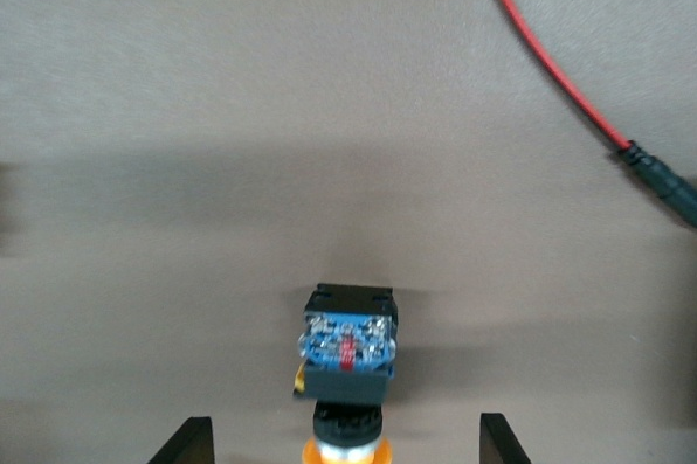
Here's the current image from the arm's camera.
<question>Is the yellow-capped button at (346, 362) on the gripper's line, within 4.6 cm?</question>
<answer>yep</answer>
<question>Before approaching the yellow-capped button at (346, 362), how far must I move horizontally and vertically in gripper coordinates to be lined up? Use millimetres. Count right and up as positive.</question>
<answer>-1, 21</answer>
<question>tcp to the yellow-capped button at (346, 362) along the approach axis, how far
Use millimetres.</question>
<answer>7</answer>
